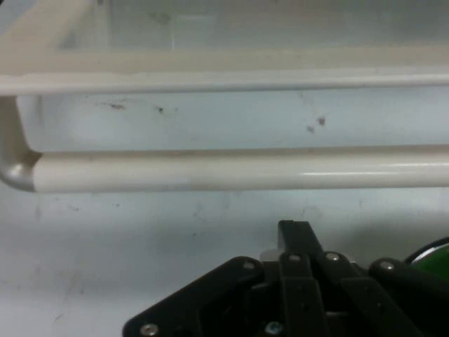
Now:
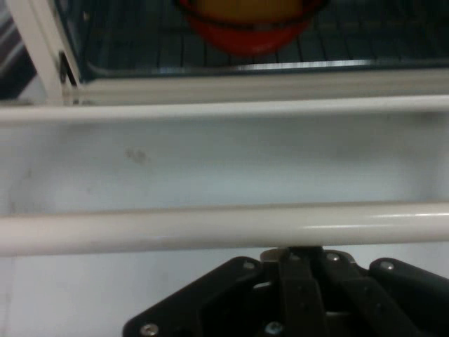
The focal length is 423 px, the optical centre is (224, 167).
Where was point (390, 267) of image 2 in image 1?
on the gripper
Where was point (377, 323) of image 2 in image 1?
on the gripper
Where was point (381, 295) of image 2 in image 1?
on the gripper
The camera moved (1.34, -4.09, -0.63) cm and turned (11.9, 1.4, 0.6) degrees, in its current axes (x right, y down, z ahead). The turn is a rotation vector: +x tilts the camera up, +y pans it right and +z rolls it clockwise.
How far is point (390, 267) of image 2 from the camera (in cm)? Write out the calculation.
Match in image 1: it moves with the camera, so can't triangulate
Estimated depth ~ 13.3 cm
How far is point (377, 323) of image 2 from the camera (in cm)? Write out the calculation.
Match in image 1: it moves with the camera, so can't triangulate
Estimated depth ~ 9.8 cm
